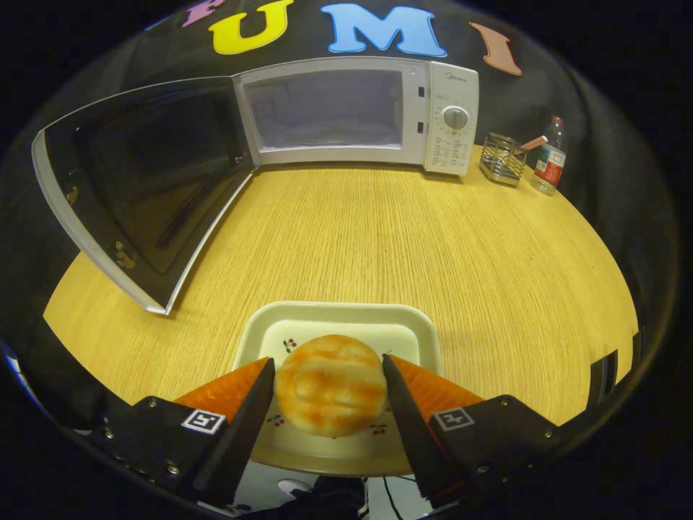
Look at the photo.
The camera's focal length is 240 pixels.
the wooden table located at column 410, row 238 ↔ the pale square tray located at column 338, row 319 distance: 137 millimeters
point column 172, row 221 ↔ the white microwave located at column 359, row 111 distance: 341 millimeters
point column 455, row 153 ↔ point column 229, row 272 distance: 379 millimeters
point column 297, row 131 ↔ point column 140, row 196 distance: 304 millimeters
point column 223, row 207 ↔ point column 361, row 438 distance: 345 millimeters
